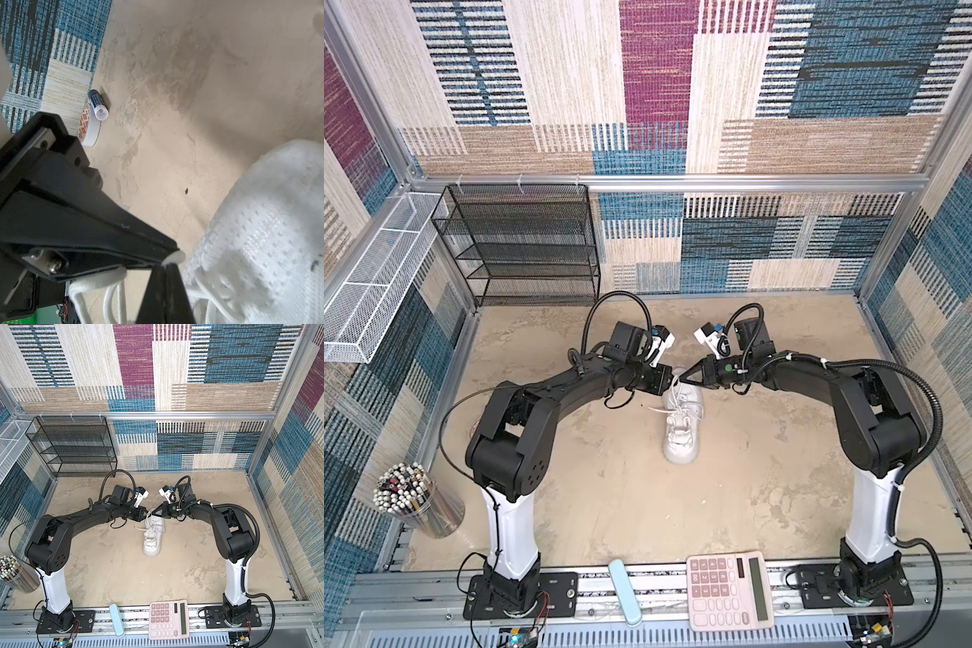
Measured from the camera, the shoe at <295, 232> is 4.3 in away.
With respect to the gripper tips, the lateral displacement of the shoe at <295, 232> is 2.6 in right.
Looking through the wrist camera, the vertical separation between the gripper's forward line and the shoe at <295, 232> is 0.2 in up.
